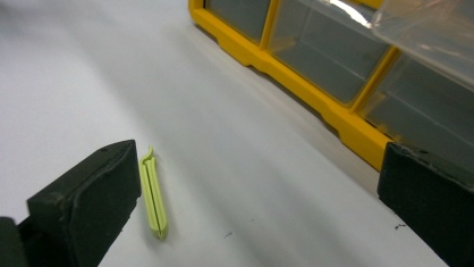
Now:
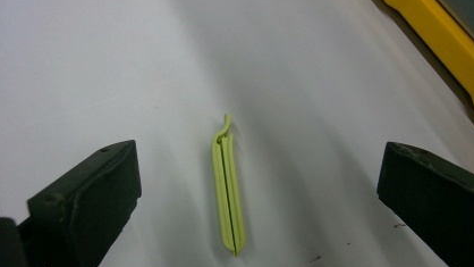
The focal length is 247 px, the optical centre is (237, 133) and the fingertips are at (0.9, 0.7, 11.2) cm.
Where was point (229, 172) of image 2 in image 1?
[152, 180]
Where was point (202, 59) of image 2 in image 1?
[132, 117]
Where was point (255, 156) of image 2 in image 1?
[175, 172]
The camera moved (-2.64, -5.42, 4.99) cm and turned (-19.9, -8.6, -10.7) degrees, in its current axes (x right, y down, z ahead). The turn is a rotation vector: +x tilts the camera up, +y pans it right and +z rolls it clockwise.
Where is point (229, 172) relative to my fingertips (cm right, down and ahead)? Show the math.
In image 1: (152, 180)
Lens distortion: small
With the camera's turn undone = (152, 180) rotated by (19.9, 8.6, 10.7) degrees = (193, 81)
Shift in y = 81 - 172 = -91 px
Pixels from centre = 81 - 133 = -52 px
Depth = (focal length * move down - pixels from centre * move ahead) / shift = (247 * (-5.42) - (-52) * 4.99) / (-91) = (-1338.74 - (-259.48)) / (-91) = -1079.26 / (-91) = 11.9 cm
Right of the camera = (x - centre x) * depth / focal length = (229 - 237) * 11.9 / 247 = -0.4 cm
Down from the camera = (y - centre y) * depth / focal length = (172 - 133) * 11.9 / 247 = 1.9 cm
Offset = (right, down, depth) - fingertips = (-0.4, 1.9, 11.9) - (0.9, 0.7, 11.2) = (-1.3, 1.2, 0.7) cm
If I closed now, would that point be between the fingertips? maybe
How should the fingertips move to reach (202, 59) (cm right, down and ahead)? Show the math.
In image 1: (132, 117)
Lens distortion: small
With the camera's turn undone = (132, 117) rotated by (19.9, 8.6, 10.7) degrees = (179, 11)
Shift in y = 11 - 59 = -48 px
Pixels from centre = 11 - 133 = -122 px
Depth = (focal length * move down - pixels from centre * move ahead) / shift = (247 * (-5.42) - (-122) * 4.99) / (-48) = (-1338.74 - (-608.78)) / (-48) = -729.96 / (-48) = 15.2 cm
Right of the camera = (x - centre x) * depth / focal length = (202 - 237) * 15.2 / 247 = -2.2 cm
Down from the camera = (y - centre y) * depth / focal length = (59 - 133) * 15.2 / 247 = -4.6 cm
Offset = (right, down, depth) - fingertips = (-2.2, -4.6, 15.2) - (0.9, 0.7, 11.2) = (-3.1, -5.3, 4.0) cm
If I closed now, would that point be between the fingertips? no
